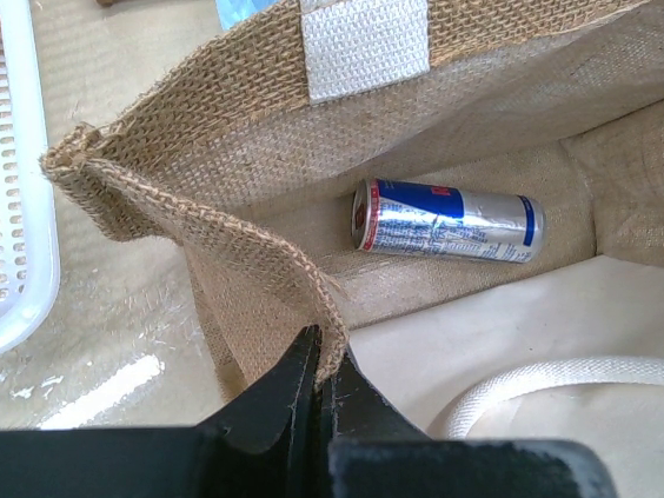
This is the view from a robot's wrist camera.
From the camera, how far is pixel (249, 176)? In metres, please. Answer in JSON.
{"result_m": 0.140}

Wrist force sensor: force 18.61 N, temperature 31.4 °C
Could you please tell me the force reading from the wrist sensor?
It is 18.61 N.

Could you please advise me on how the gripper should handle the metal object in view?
Grip it gently around its sides so the thin metal doesn't get dented.

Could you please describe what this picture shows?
A dark gripper is holding the edge of an open woven burlap bag with a silver and blue drink can lying inside, and part of a white plastic basket is visible to the left.

